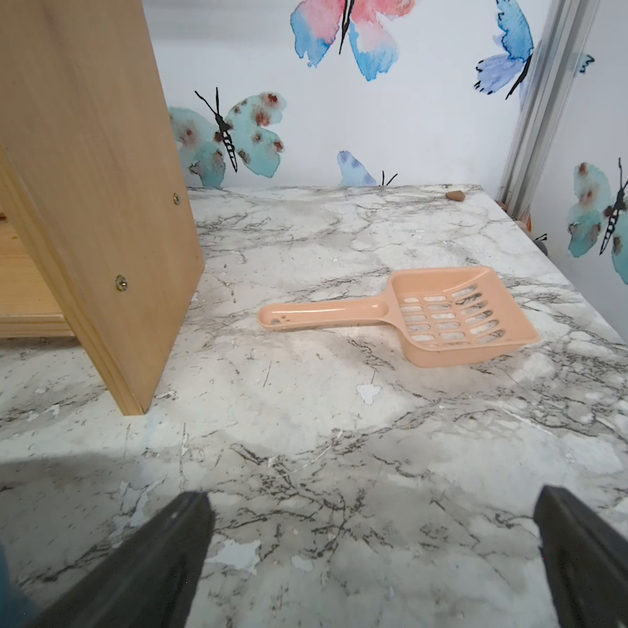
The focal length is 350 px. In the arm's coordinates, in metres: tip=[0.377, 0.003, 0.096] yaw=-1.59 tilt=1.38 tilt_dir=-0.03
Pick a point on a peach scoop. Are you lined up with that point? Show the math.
Peach scoop: pixel (450, 315)
Where the gripper would land if lowered straight down: (348, 614)
Error right in the picture ≈ 0.074 m
Error up in the picture ≈ 0.176 m
Picture right, in the arm's axes = (cos(yaw), sin(yaw)) = (cos(-1.59), sin(-1.59)) = (-0.019, -1.000)
Picture up, in the arm's axes = (-sin(yaw), cos(yaw)) = (1.000, -0.019)
Move = error right · picture right + error up · picture up = 0.074 · (-0.019, -1.000) + 0.176 · (1.000, -0.019) = (0.175, -0.077) m
Goal = tip + move = (0.377, 0.003) + (0.175, -0.077) = (0.552, -0.074) m
Distance to move = √(0.175² + (-0.077)²) = 0.191 m
Lined up (within 0.02 m)? 0.191 ≥ 0.02, so no
